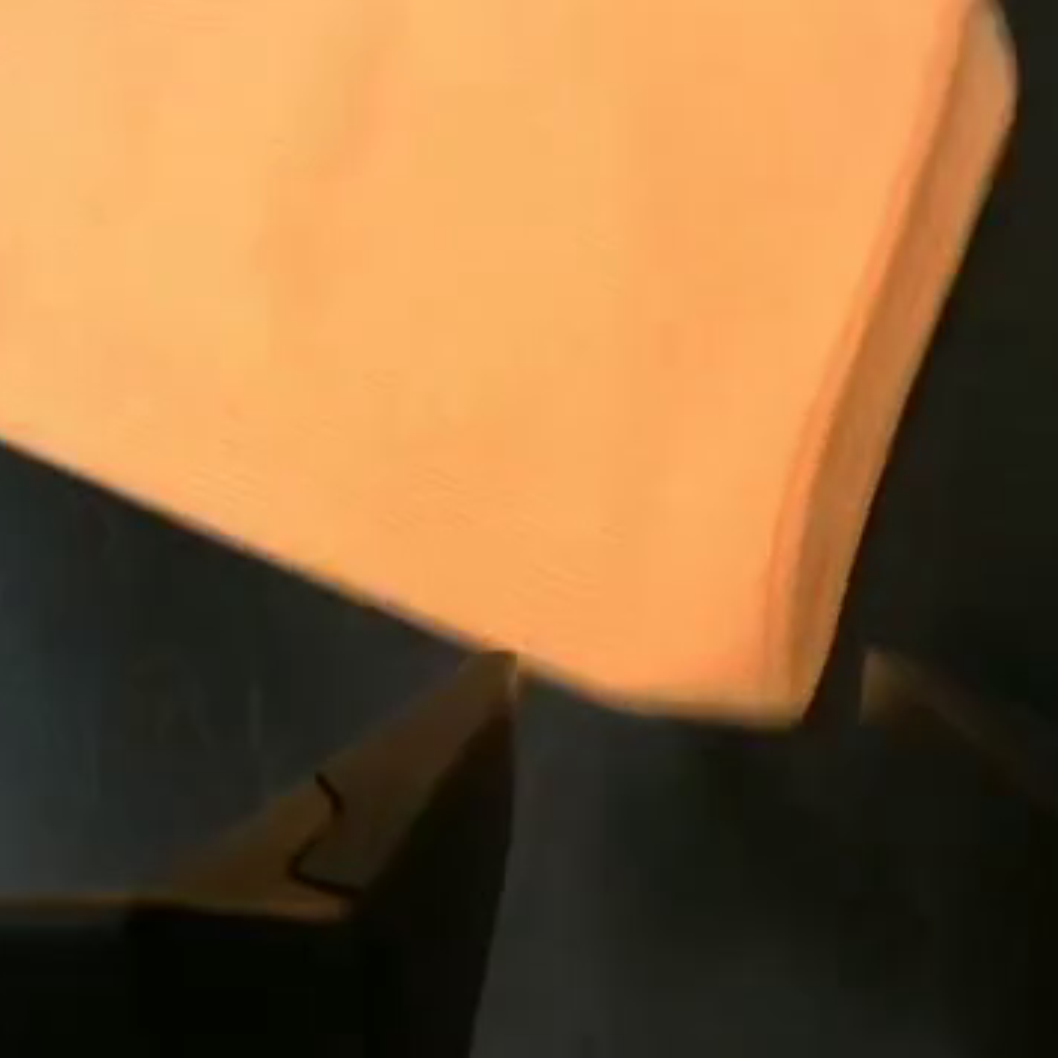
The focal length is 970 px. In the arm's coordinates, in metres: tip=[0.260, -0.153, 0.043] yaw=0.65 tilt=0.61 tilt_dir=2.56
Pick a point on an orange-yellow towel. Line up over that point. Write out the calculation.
Orange-yellow towel: pixel (438, 271)
Going straight down, the gripper lands at: (736, 713)
Offset right in the image ≈ -0.054 m
Offset up in the image ≈ 0.083 m
Image right, in the arm's axes = (cos(yaw), sin(yaw)) = (cos(0.65), sin(0.65)) = (0.796, 0.605)
Image up, in the arm's axes = (-sin(yaw), cos(yaw)) = (-0.605, 0.796)
Move = offset right × image right + offset up × image up = -0.054 × (0.796, 0.605) + 0.083 × (-0.605, 0.796) = (-0.093, 0.033) m
Goal = tip + move = (0.260, -0.153) + (-0.093, 0.033) = (0.167, -0.120) m
Distance to move = √((-0.093)² + 0.033²) = 0.099 m
Lined up already (within 0.02 m)? 0.099 ≥ 0.02, so no
